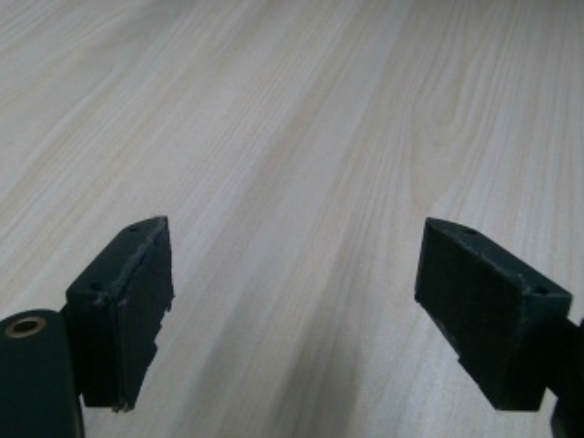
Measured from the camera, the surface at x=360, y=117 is 7.5 inches away.
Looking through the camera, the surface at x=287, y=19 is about 8.9 inches away.
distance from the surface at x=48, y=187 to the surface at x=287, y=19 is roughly 6.2 inches
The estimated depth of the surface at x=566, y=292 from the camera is 2.8 inches.
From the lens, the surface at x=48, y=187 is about 6.1 inches away.
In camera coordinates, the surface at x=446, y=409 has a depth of 5.0 inches.
